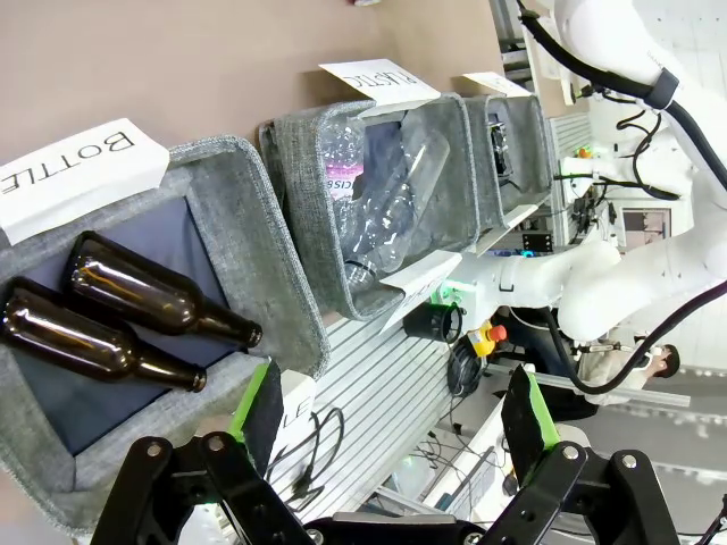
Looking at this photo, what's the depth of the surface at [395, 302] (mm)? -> About 474 mm
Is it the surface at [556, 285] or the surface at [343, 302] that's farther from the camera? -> The surface at [556, 285]
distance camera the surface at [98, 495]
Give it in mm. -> About 237 mm
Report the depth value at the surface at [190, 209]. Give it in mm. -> About 372 mm
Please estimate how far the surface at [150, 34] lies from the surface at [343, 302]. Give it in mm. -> About 339 mm
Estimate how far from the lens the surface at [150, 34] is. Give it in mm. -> About 311 mm
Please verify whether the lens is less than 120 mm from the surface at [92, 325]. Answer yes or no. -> No
